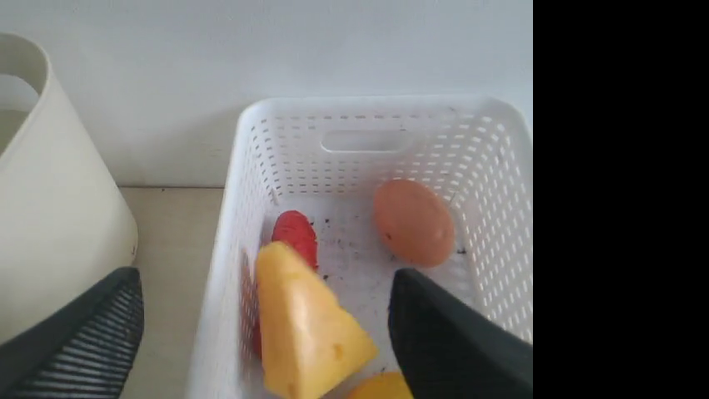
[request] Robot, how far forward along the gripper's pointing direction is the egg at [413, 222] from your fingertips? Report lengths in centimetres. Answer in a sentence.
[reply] I'd say 11.4 centimeters.
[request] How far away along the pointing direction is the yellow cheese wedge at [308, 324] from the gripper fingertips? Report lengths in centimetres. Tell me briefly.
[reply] 4.8 centimeters more.
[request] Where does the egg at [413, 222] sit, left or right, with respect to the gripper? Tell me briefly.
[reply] right
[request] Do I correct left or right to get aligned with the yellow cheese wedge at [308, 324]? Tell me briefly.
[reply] right
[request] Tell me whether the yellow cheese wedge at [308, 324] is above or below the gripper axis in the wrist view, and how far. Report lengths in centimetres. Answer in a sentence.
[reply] Shift 4.9 centimeters down to line up.
